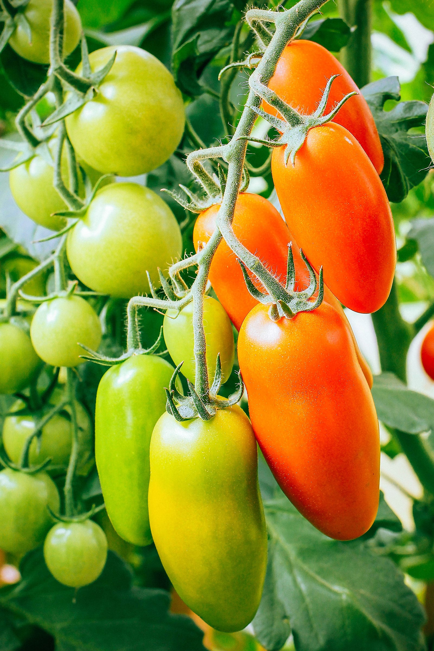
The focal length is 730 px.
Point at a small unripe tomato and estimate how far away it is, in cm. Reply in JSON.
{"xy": [212, 337], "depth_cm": 28.8}
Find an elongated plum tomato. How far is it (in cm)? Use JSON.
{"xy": [313, 416], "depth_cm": 25.1}
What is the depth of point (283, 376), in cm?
25.1
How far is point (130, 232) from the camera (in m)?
0.32
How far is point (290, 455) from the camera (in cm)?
25.6
